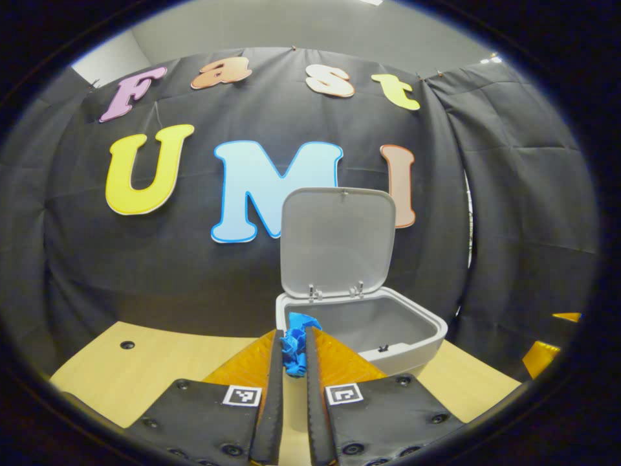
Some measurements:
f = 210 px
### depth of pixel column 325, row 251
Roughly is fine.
0.36 m

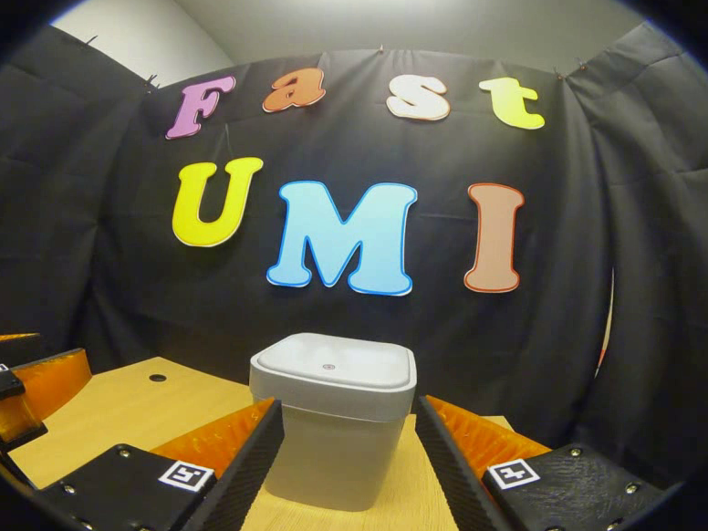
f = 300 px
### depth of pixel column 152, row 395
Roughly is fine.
0.56 m

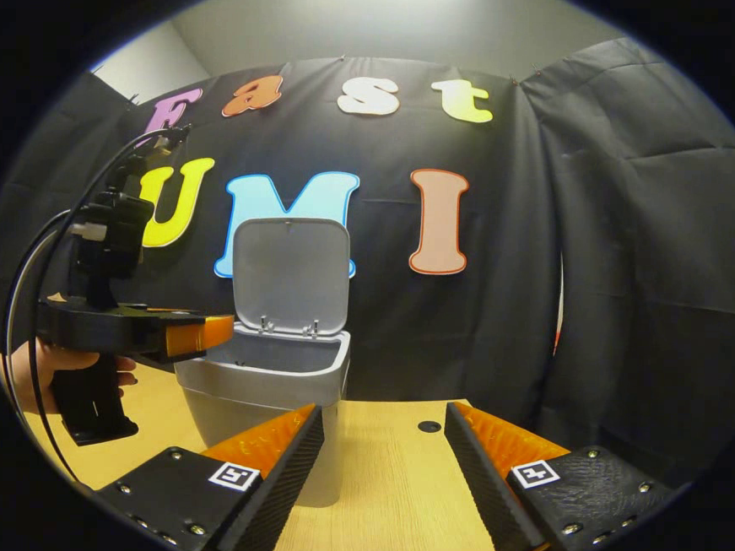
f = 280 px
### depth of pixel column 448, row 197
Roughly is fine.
0.63 m

